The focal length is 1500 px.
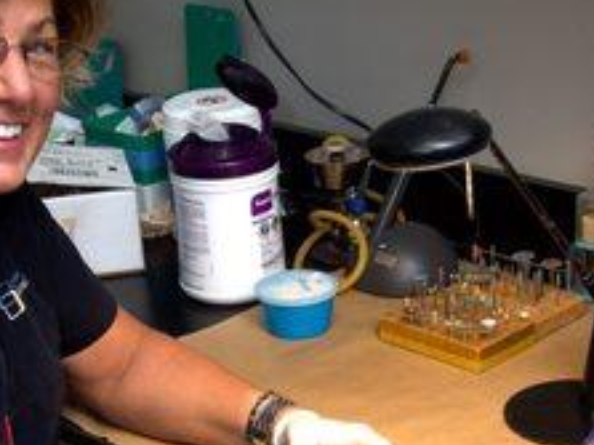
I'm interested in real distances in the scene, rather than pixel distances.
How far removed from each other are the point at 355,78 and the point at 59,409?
75 cm

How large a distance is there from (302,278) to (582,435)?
0.40 m

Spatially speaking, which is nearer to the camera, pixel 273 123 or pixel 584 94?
pixel 584 94

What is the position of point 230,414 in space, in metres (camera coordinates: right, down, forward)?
(-0.06, 0.18, 1.43)

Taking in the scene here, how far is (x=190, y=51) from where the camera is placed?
7.15ft

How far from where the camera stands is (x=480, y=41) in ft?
6.00

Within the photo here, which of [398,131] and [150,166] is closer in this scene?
[398,131]

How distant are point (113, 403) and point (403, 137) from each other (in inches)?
15.5

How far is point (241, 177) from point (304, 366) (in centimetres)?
23

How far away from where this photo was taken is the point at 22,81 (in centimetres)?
125

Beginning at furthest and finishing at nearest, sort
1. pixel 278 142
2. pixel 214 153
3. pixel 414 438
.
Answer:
pixel 278 142, pixel 214 153, pixel 414 438

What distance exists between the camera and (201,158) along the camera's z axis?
1679mm

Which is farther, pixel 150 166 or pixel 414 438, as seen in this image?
pixel 150 166

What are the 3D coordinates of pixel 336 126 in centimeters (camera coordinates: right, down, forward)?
(5, -13, 204)

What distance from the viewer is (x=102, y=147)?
1.88 meters

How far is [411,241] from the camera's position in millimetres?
1727

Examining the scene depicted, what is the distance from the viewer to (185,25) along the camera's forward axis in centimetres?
219

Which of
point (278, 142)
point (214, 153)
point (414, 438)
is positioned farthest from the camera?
point (278, 142)

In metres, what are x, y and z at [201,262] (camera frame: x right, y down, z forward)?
(-0.11, 0.05, 1.72)

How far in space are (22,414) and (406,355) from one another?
0.43 m

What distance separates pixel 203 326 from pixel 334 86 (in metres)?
0.48

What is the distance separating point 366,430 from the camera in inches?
52.7

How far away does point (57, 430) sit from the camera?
142 cm
